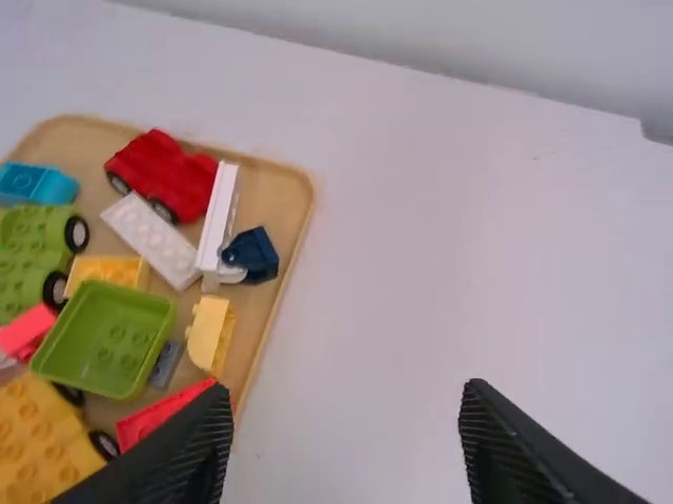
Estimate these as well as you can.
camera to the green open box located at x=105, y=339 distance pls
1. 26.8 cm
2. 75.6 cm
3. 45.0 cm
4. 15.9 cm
1. 26.8 cm
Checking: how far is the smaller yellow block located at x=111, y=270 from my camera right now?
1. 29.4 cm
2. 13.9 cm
1. 29.4 cm
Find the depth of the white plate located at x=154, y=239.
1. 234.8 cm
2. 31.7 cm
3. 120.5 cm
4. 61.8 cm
2. 31.7 cm
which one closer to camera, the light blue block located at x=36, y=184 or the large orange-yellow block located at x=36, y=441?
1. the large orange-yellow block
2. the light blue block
1. the large orange-yellow block
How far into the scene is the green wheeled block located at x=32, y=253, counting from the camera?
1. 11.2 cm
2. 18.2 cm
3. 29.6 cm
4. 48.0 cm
3. 29.6 cm
